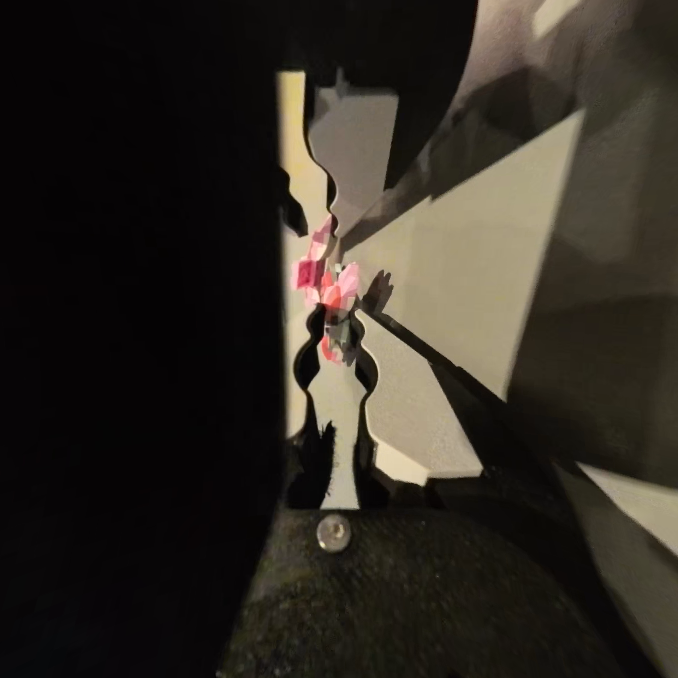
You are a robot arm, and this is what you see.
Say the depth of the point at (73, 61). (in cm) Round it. ~3 centimeters.
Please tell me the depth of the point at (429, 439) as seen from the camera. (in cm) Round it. ~7 centimeters.
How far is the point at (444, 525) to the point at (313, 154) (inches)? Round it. ~4 inches.
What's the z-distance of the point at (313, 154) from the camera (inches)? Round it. ~4 inches.
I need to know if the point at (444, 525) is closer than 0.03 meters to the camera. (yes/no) No.
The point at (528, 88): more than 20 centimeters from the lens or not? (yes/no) No.
